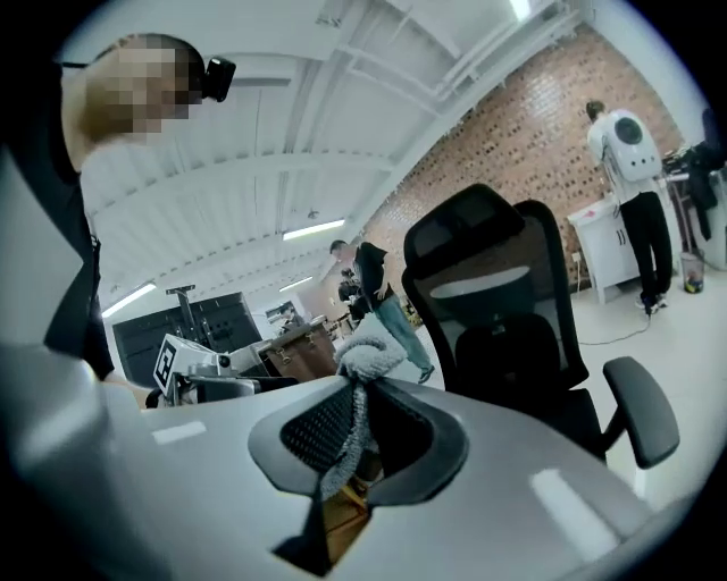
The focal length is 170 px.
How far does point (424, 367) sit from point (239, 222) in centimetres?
318.2

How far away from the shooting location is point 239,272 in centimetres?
341.6

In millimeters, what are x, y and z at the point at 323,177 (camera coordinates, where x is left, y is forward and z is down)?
(603, 2199, -1649)

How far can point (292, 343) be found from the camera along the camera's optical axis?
625 mm

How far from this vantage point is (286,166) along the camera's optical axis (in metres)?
1.583

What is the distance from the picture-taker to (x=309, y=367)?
65.5 centimetres

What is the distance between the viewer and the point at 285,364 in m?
0.605

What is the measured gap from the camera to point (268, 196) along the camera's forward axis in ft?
6.650

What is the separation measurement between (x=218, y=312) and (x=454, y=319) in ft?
5.676

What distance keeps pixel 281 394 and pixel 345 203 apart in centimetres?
357.0

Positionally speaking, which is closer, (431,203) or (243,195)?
(243,195)

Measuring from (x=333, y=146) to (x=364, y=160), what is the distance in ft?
1.817

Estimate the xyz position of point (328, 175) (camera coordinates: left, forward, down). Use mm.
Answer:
(525, 2217, -1697)

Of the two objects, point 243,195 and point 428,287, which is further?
point 243,195

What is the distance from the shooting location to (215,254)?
92.58 inches

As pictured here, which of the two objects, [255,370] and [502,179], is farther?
[502,179]

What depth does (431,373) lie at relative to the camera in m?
1.807

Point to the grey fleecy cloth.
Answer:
[367,360]
